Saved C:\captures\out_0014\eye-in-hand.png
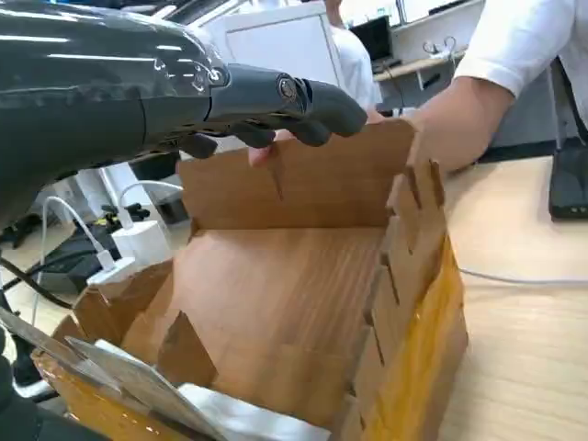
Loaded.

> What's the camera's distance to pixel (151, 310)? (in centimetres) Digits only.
27.8
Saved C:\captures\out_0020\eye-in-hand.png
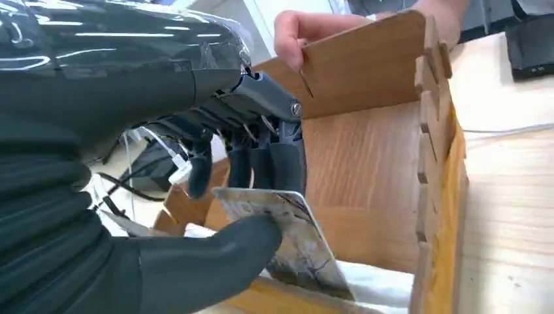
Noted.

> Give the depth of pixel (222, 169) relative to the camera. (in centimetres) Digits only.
28.9
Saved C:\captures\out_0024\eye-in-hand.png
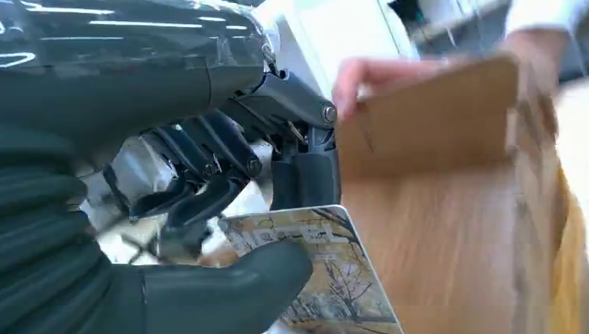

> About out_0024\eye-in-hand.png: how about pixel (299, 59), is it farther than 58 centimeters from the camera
Nope.
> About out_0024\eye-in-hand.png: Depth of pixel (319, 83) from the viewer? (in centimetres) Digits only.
38.7
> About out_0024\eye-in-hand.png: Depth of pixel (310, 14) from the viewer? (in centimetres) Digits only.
40.6
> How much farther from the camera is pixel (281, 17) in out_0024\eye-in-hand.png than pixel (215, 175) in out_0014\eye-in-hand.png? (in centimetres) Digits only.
9.3
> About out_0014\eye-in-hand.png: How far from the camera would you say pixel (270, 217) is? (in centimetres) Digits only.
28.3
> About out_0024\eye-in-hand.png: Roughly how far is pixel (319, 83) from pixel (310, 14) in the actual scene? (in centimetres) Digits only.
9.2
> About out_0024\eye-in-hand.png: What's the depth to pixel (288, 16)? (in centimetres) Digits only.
37.9
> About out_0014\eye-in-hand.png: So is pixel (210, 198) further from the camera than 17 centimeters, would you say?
Yep.
